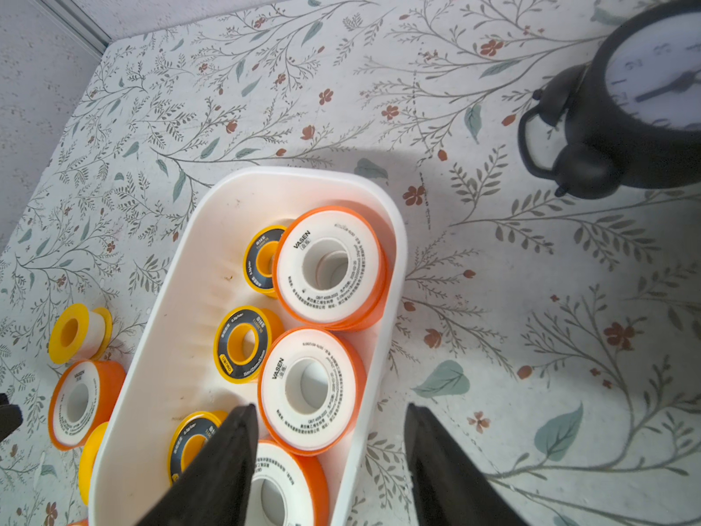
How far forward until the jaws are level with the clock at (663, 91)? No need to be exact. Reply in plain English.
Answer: To be level with the clock at (663, 91), the gripper must still advance 5 inches.
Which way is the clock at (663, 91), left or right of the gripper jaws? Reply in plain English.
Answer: With respect to the fingers, the clock at (663, 91) is located on the right.
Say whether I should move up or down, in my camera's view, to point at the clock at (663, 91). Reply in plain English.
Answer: Per the wrist feed, pointing the jaws at the clock at (663, 91) needs a move up.
